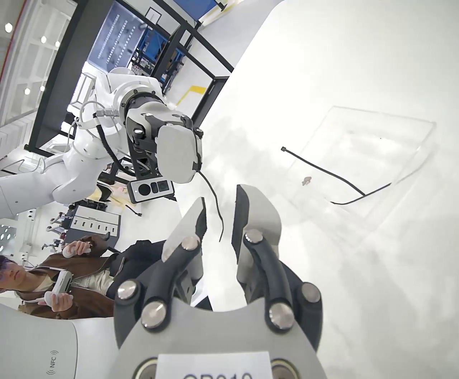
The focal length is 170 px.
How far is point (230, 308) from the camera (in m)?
0.24
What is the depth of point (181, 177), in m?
0.18
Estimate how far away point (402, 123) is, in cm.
16.9
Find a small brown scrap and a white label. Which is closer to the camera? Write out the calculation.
Small brown scrap: at (306, 181), depth ≈ 23.2 cm
White label: at (215, 366), depth ≈ 4.4 cm
Compare the depths: 4.4 < 23.2
Closer to the camera: white label
